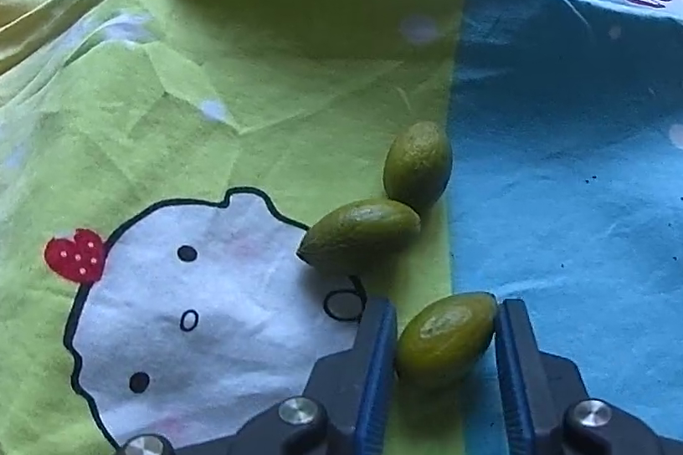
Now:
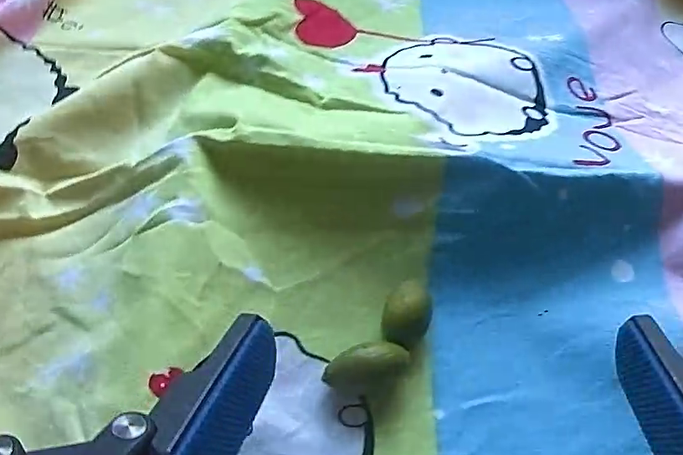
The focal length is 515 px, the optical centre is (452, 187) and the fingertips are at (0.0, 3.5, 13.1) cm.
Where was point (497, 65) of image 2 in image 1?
out of view
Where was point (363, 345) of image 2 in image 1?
[357, 203]
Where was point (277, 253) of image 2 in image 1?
[247, 86]
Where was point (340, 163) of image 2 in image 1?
out of view
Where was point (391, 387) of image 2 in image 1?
[393, 267]
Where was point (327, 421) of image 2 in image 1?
[307, 311]
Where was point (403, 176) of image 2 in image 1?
out of view
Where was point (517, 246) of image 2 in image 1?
[559, 91]
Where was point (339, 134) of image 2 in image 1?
out of view
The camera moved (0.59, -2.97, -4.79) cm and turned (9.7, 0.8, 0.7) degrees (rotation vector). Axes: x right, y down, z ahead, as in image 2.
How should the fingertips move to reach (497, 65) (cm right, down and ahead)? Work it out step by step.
Same point in image 1: out of view, so can't triangulate
Depth ~ 29.5 cm
Right of the camera = (x - centre x) * depth / focal length = (497 - 452) * 29.5 / 515 = 2.6 cm
Down from the camera = (y - centre y) * depth / focal length = (65 - 187) * 29.5 / 515 = -7.0 cm
From the fingertips = (right, down, depth) - fingertips = (2.6, -7.0, 29.5) - (0.0, 3.5, 13.1) = (2.6, -10.5, 16.4) cm
Between the fingers? no
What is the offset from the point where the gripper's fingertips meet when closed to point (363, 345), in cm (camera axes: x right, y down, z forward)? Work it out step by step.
Same point in image 1: (357, 203)
Lens distortion: too large to triangulate
Depth ~ 17.2 cm
Right of the camera ~ -3.1 cm
Down from the camera ~ 5.5 cm
From the fingertips = (right, down, depth) - fingertips = (-3.1, 5.5, 17.2) - (0.0, 3.5, 13.1) = (-3.1, 2.0, 4.1) cm
Between the fingers? no
